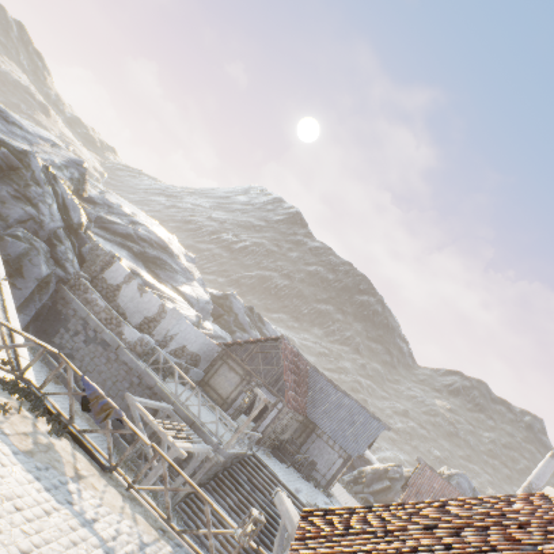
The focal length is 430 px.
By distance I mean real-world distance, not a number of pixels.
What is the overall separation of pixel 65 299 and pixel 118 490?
17.6 m

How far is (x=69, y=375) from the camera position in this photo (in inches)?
448

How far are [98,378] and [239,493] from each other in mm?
9219

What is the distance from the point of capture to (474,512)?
6238mm

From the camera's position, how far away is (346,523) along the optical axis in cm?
633

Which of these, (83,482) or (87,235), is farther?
(87,235)

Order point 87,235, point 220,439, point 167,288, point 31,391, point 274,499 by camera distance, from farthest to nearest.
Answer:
point 167,288 > point 87,235 > point 220,439 > point 31,391 > point 274,499

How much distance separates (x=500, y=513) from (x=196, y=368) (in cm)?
2283

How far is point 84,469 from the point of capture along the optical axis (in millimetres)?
9914

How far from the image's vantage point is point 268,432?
2515 cm

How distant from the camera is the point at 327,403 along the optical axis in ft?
100

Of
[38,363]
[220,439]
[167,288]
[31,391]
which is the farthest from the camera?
[167,288]

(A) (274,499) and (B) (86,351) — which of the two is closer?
(A) (274,499)

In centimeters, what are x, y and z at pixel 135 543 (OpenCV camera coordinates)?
(-289, 550, 871)

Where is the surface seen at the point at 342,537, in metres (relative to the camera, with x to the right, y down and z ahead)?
(0.93, 3.65, 5.78)

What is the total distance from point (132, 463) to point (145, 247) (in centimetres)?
2201

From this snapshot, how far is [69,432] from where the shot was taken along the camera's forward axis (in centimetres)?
1080

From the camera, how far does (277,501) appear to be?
7.62 metres

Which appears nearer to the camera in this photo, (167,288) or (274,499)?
(274,499)

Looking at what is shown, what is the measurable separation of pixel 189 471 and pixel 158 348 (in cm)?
651

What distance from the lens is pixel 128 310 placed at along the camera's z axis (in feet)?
82.9

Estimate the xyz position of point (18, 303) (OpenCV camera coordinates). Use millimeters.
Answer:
(-13418, 1523, 23450)

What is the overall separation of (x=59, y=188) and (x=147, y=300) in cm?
906
